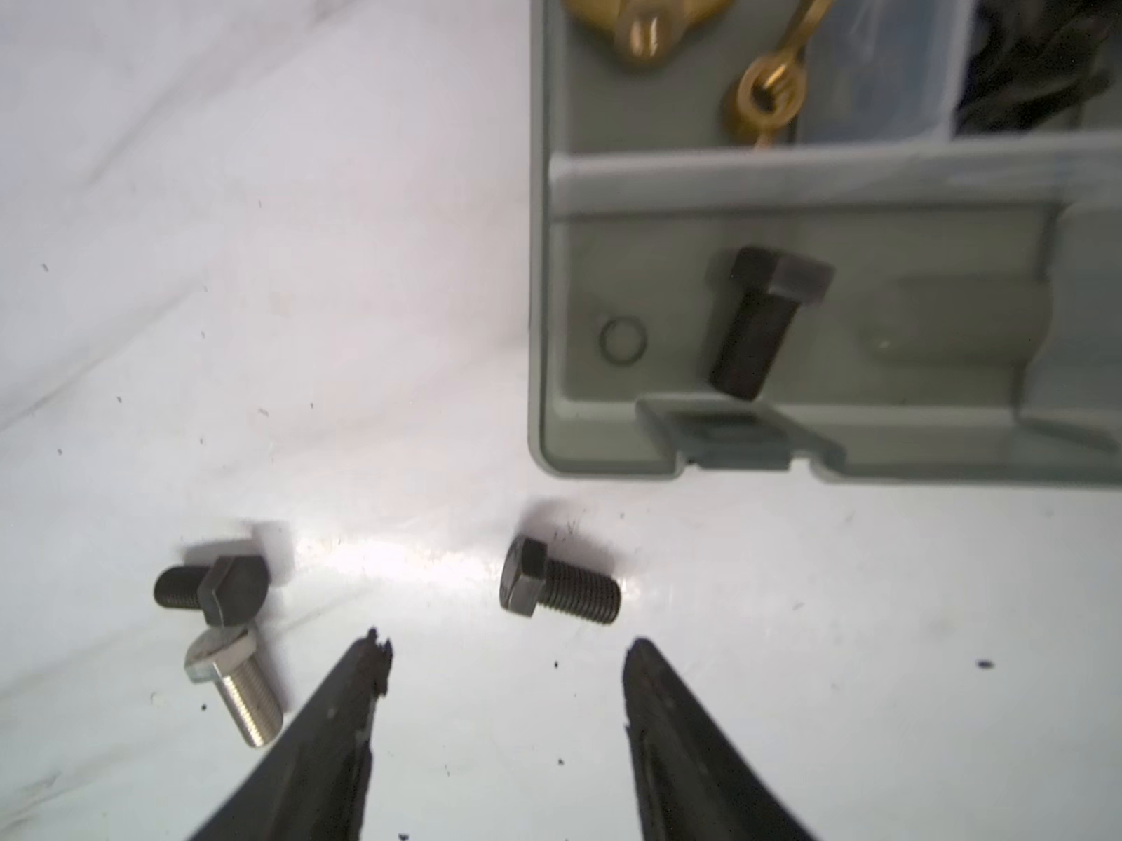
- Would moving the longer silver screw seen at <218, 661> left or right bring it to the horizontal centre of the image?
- Right
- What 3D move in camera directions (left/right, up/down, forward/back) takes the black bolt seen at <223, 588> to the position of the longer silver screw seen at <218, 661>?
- Left: 0.2 inches, down: 1.1 inches, forward: 0.2 inches
